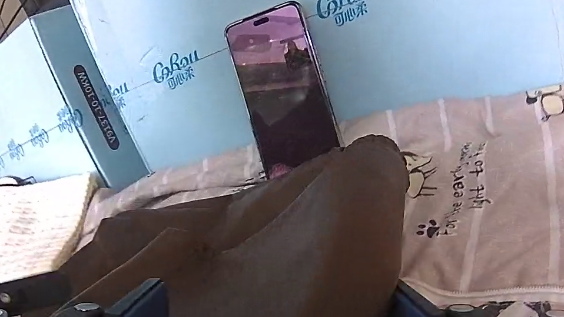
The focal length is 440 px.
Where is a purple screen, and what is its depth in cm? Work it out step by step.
Location: (284, 90)
Endpoints: (244, 99), (322, 77)
Apparent span = sqrt((322 - 244)^2 + (99 - 77)^2) = 81 px
Physical span: about 7.4 cm
Distance from the camera = focal length * physical span / apparent span = 440 * 7.4 / 81 = 40.2 cm
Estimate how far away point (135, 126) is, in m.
0.46
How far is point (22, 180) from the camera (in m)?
0.62
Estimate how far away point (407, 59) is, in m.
0.37
